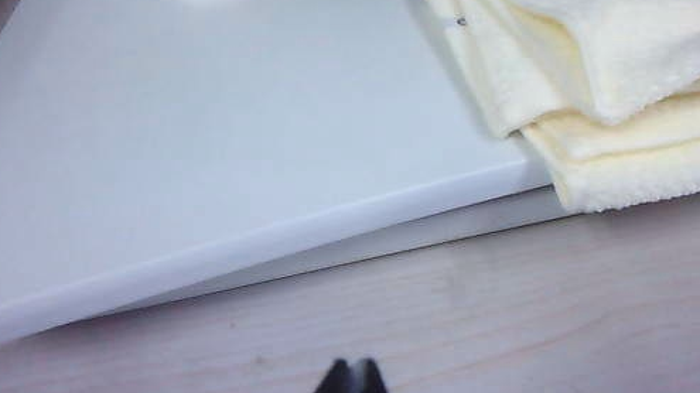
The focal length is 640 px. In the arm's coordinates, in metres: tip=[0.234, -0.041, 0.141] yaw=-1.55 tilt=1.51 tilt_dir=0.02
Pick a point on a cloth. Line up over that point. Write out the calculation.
Cloth: at (649, 28)
Going straight down, the gripper lands: below the image
Error right in the image ≈ 0.100 m
Error up in the image ≈ 0.183 m
Image right, in the arm's axes = (cos(yaw), sin(yaw)) = (cos(-1.55), sin(-1.55)) = (0.021, -1.000)
Image up, in the arm's axes = (-sin(yaw), cos(yaw)) = (1.000, 0.021)
Move = error right * image right + error up * image up = 0.100 * (0.021, -1.000) + 0.183 * (1.000, 0.021) = (0.185, -0.096) m
New position = tip + move = (0.234, -0.041) + (0.185, -0.096) = (0.419, -0.137) m
Length of the move = sqrt(0.185^2 + (-0.096)^2) = 0.208 m
Lined up already (within 0.02 m)? 0.208 >= 0.02, so no
